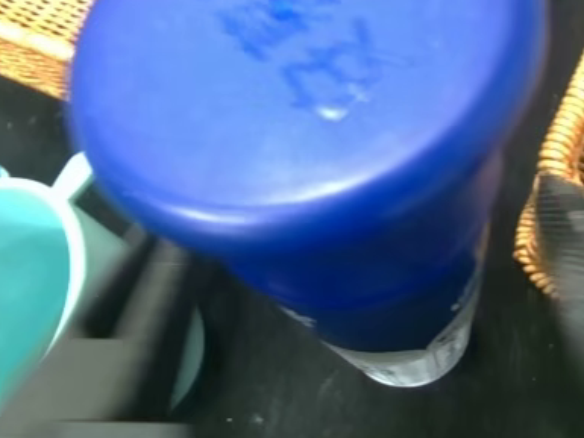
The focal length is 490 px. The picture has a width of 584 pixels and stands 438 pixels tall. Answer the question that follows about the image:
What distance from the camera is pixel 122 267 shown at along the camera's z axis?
0.343ft

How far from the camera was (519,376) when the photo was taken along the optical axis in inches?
6.93

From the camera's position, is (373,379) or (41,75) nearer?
(373,379)

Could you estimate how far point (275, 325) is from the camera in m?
0.214

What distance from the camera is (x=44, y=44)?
21.8 cm

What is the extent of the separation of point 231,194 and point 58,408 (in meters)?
0.053

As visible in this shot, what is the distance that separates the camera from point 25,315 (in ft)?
0.654

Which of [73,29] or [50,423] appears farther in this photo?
[73,29]

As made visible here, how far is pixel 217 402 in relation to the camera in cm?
20.9

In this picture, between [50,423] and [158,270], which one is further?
[158,270]

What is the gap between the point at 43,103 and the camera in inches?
11.91

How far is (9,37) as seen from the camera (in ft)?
0.750

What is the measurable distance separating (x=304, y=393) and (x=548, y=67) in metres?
0.181

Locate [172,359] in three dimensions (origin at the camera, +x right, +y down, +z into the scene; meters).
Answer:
(-0.023, 0.028, 0.100)

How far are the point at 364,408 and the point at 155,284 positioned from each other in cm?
12.2

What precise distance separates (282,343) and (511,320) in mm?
93

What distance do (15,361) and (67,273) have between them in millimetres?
39

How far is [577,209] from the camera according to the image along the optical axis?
0.106 m

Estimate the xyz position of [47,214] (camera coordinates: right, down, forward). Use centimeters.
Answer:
(-7.5, -0.1, 15.9)

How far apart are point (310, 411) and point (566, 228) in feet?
0.427

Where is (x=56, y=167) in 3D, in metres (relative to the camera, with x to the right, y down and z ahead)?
(-0.128, -0.028, 0.281)

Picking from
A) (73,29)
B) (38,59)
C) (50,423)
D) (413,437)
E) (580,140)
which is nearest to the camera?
(50,423)

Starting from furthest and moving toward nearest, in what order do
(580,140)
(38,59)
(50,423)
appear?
(38,59), (580,140), (50,423)
